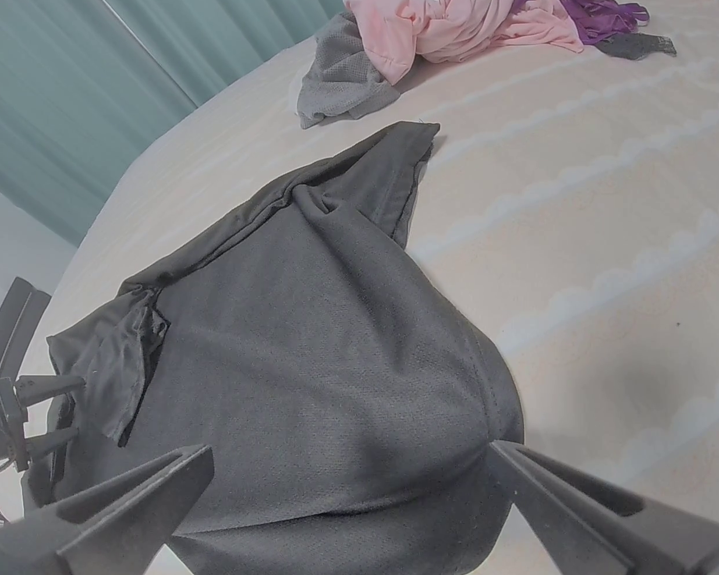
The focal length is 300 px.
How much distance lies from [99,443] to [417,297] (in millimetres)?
335

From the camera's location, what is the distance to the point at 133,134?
1332mm

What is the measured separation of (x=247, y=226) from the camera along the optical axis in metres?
0.279

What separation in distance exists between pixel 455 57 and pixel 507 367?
369mm

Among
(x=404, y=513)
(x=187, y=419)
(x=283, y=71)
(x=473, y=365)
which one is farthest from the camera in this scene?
(x=283, y=71)

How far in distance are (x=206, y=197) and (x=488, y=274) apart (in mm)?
394

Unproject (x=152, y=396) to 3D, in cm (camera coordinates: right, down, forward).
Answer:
(-18.1, 9.4, 21.9)

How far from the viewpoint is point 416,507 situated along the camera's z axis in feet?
0.352

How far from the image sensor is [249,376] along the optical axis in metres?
0.188

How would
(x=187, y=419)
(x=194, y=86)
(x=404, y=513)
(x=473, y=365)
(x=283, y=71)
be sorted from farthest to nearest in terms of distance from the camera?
1. (x=194, y=86)
2. (x=283, y=71)
3. (x=187, y=419)
4. (x=473, y=365)
5. (x=404, y=513)

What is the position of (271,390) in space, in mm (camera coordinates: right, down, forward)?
(-54, 63, 175)

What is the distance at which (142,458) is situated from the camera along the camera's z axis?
0.188 meters

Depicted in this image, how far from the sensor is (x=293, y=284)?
0.715 ft

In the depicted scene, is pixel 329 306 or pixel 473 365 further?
pixel 329 306

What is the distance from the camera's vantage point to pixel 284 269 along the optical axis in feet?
0.756

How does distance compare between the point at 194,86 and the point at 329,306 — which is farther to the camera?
the point at 194,86

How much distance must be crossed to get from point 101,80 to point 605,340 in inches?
79.44

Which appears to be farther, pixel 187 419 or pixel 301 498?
pixel 187 419

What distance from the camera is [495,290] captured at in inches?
6.20

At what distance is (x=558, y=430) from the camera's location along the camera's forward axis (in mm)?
110

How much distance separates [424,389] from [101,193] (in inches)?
93.42

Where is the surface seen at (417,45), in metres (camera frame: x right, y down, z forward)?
(0.069, -0.276, 0.289)

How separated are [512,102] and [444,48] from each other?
131mm
